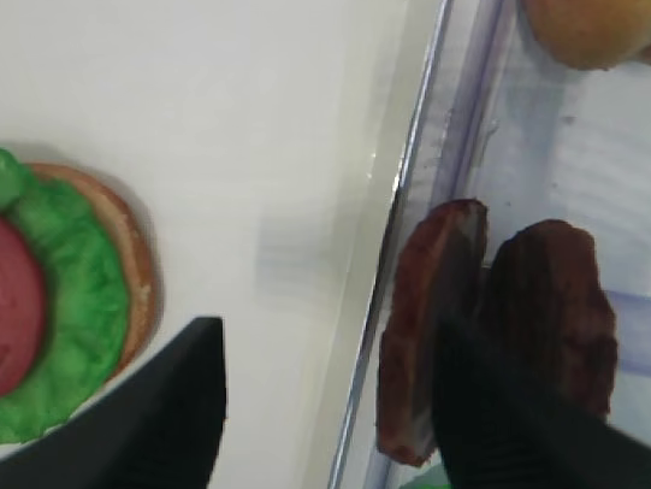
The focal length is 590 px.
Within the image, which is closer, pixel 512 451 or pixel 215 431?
pixel 512 451

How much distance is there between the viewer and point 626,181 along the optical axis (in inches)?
9.62

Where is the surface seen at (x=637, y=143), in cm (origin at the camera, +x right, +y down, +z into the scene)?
(12.8, -4.1, 24.1)

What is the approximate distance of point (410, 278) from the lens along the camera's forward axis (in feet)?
0.567

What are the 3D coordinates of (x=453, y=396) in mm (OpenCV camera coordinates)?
(23, 27, 107)

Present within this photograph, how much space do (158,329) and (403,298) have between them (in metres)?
0.128

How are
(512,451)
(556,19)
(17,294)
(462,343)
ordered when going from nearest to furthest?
1. (512,451)
2. (462,343)
3. (556,19)
4. (17,294)

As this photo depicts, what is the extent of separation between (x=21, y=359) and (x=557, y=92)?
0.237m

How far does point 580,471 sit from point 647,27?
135 millimetres

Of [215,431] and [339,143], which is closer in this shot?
[215,431]

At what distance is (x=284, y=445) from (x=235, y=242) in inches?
3.70

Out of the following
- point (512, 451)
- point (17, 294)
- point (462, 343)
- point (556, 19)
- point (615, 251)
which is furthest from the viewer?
point (615, 251)

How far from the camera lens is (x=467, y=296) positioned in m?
0.220

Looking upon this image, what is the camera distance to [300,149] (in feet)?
0.794

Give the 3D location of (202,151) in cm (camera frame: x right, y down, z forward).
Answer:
(-5.1, -3.8, 24.2)

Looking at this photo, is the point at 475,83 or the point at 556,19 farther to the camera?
the point at 475,83

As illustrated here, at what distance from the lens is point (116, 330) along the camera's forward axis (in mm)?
234

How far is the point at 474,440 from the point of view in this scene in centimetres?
9.6

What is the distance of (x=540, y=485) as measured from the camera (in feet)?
0.225

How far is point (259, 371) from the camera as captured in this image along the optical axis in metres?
0.258

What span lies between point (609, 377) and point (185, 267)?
0.165m

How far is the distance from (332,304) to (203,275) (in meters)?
0.056

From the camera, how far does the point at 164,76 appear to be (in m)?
0.237
